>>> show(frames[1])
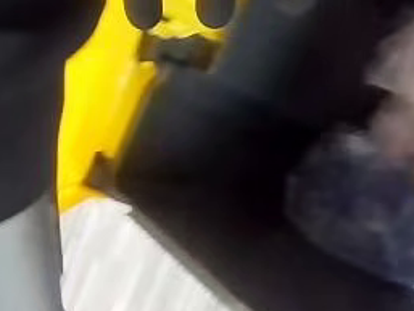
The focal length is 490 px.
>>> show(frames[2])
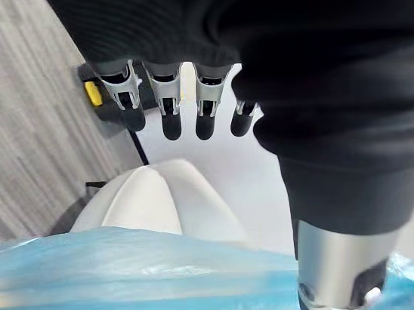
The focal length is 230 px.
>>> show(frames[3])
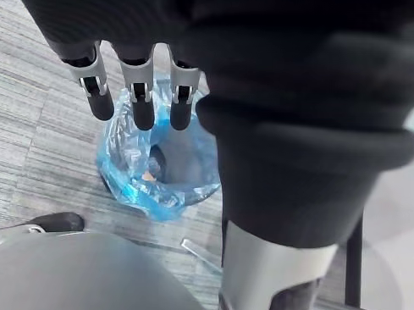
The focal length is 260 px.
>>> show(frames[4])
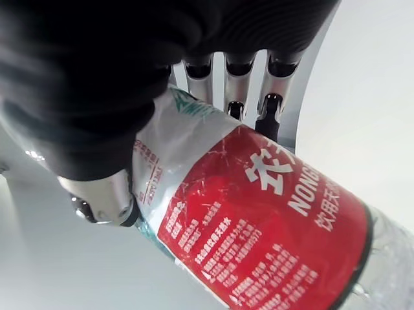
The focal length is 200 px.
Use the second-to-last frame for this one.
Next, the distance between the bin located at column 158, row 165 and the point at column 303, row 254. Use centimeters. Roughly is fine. 53 cm
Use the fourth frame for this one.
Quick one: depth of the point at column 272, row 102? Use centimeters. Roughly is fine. 14 cm
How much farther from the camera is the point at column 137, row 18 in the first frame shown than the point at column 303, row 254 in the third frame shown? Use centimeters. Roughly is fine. 11 cm
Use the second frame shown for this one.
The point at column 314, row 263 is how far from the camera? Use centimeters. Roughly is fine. 8 cm
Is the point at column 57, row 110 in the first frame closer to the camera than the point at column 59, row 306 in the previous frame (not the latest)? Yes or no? Yes
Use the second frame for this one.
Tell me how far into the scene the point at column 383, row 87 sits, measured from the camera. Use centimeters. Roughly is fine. 5 cm
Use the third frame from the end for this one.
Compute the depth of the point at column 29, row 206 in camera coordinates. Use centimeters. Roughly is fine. 73 cm
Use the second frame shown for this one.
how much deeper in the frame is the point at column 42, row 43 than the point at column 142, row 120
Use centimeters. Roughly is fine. 78 cm
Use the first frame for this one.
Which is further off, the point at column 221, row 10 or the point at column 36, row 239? The point at column 221, row 10
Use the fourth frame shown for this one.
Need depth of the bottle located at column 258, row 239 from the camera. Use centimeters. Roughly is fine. 8 cm
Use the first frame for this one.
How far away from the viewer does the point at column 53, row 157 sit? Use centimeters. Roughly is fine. 6 cm
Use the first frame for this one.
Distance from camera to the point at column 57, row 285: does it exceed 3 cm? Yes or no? Yes
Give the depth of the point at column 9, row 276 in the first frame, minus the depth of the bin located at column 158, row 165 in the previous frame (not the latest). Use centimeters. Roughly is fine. -51 cm
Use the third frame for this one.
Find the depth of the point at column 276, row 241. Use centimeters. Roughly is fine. 7 cm
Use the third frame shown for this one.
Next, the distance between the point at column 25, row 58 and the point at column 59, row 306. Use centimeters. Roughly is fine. 58 cm
